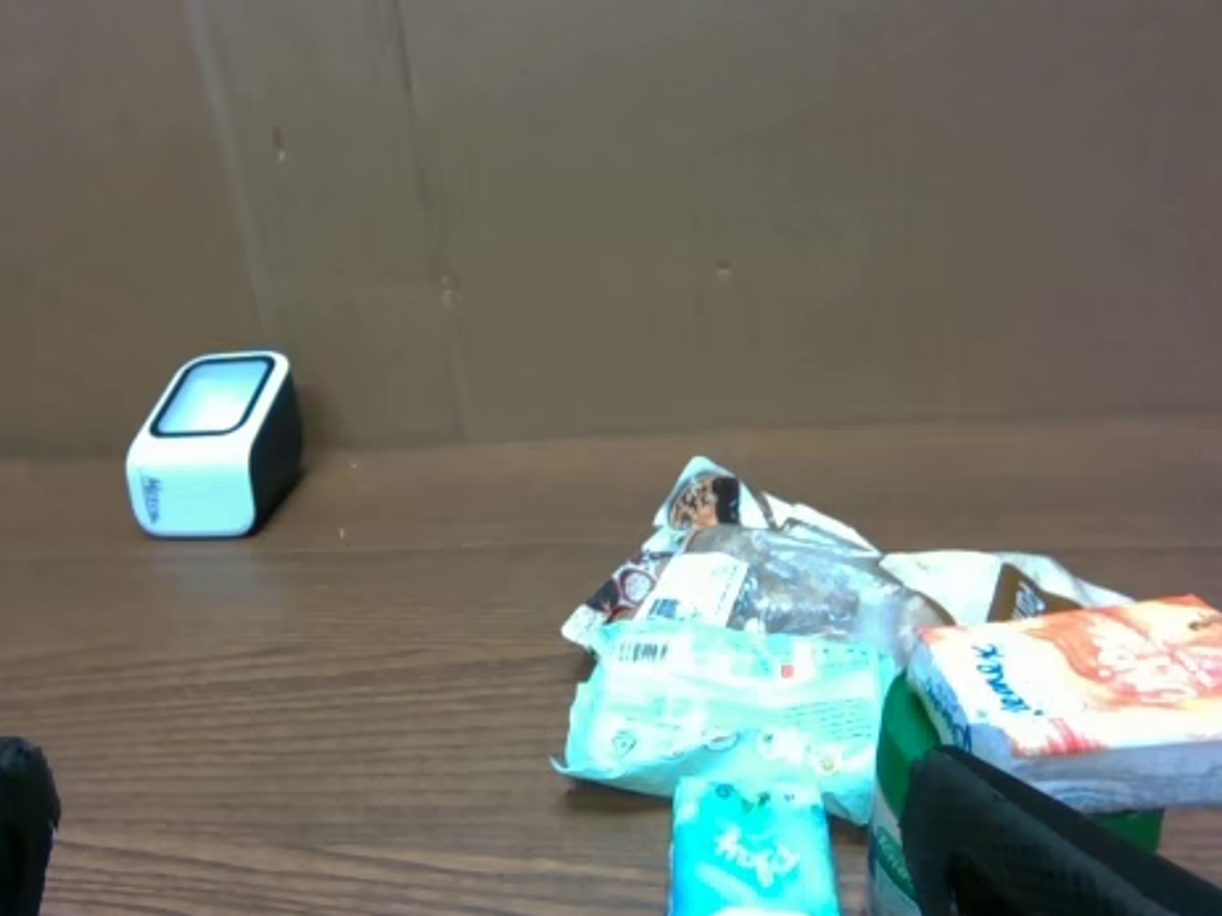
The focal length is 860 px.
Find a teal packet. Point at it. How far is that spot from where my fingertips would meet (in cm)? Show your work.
Where the fingertips would meet: pixel (494, 786), depth ≈ 9.5 cm
Teal packet: pixel (753, 880), depth ≈ 25.6 cm
Ahead = object depth - fingertip depth = 25.6 - 9.5 = 16.1 cm
Right of the fingertips ≈ 7.7 cm
Down from the fingertips ≈ 8.8 cm
Straight-line distance = √(ahead² + right² + down²) = √(16.1² + 7.7² + 8.8²) = 19.9 cm
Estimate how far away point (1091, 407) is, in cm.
56.1
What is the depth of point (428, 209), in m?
0.589
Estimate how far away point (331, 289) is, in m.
0.629
